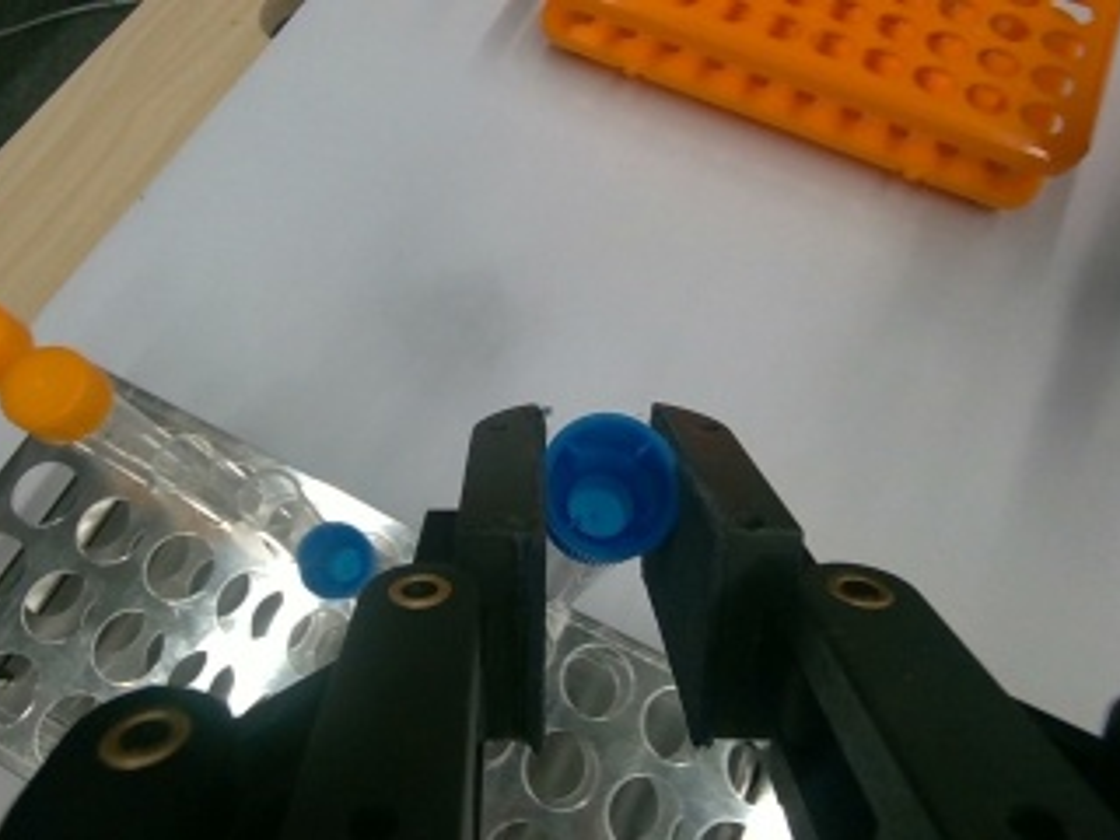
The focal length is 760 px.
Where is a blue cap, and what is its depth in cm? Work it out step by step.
Position in the image: (610, 460)
Opposite edges: (612, 414), (612, 561)
Size in the image = 561 - 414 = 147 px
Actual size ~ 1.8 cm
Depth = focal length * actual size / size in the image = 760 * 1.8 / 147 = 9.3 cm
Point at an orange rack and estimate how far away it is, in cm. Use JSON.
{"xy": [943, 89], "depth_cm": 31.8}
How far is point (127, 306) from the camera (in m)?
0.322
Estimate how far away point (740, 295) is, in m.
0.328
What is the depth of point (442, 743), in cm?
5.4
